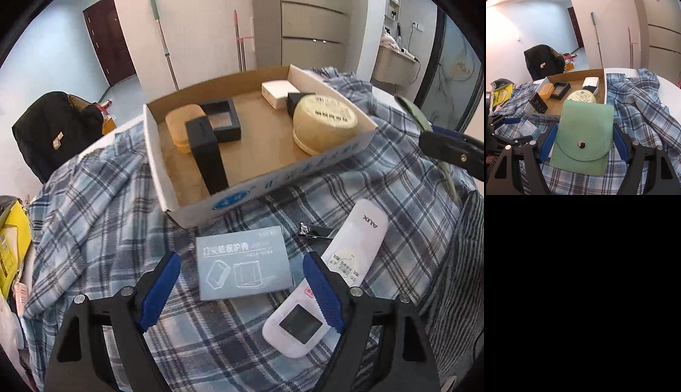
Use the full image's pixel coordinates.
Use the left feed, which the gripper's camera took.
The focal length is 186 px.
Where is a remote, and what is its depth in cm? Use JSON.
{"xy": [349, 251], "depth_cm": 11.9}
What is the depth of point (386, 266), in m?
0.125
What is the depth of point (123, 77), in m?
2.576
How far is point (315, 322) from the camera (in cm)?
9.9
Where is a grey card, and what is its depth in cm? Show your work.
Pixel: (242, 266)
Opposite edges: (197, 270), (288, 257)
Span in the image = √((288 - 197)² + (270 - 257)²) = 92 px
Physical span ≈ 6.3 cm
Distance from the camera = focal length · physical span / span in the image = 186 · 6.3 / 92 = 12.7 cm
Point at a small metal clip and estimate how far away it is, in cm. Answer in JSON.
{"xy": [315, 232], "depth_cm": 14.3}
